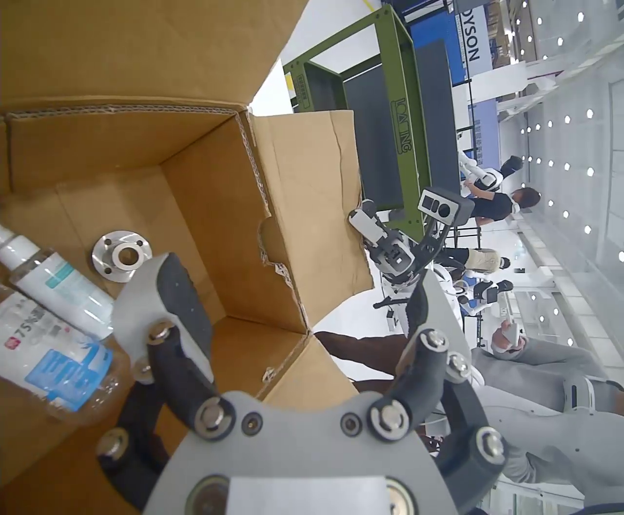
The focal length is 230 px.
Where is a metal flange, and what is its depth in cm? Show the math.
Location: (121, 254)
Edges: (100, 274), (138, 233)
Size in pixels = √((138 − 100)² + (274 − 233)²) = 56 px
Actual size ≈ 5.6 cm
Depth = focal length × actual size ÷ size in pixels = 230 × 5.6 ÷ 56 = 23.0 cm
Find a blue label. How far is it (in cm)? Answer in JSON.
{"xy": [51, 354], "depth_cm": 15.6}
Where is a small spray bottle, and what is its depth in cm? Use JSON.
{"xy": [54, 278], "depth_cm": 17.3}
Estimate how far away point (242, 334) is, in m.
0.298
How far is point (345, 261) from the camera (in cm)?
30.7
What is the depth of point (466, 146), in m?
4.645
